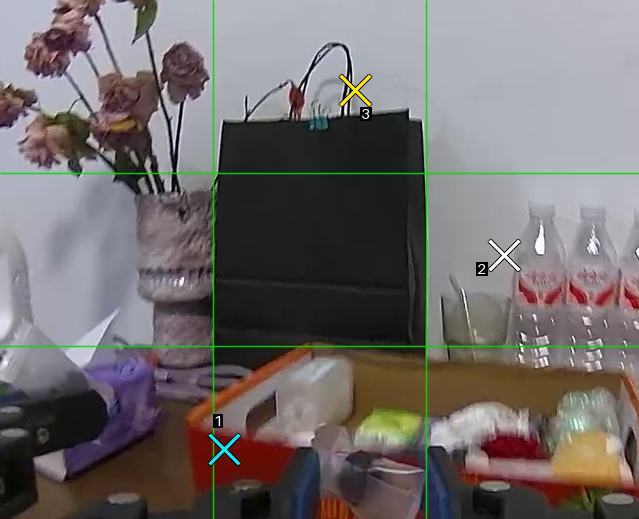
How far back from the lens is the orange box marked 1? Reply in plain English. In this image, the depth of the orange box marked 1 is roughly 378 millimetres.
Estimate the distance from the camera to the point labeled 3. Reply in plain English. Relative to the camera, the point labeled 3 sits at a depth of 739 millimetres.
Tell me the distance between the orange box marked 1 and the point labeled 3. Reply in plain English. The vector from the orange box marked 1 to the point labeled 3 has a length of 523 millimetres.
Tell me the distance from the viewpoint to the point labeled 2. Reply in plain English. In this image, the depth of the point labeled 2 is roughly 685 millimetres.
